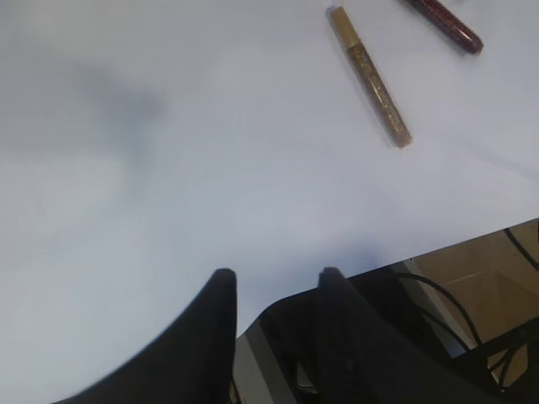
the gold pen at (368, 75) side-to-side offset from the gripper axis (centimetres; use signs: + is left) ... -7.8
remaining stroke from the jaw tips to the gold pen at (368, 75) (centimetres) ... 25.9
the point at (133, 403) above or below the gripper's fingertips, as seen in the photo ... below
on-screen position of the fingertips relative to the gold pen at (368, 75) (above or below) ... below
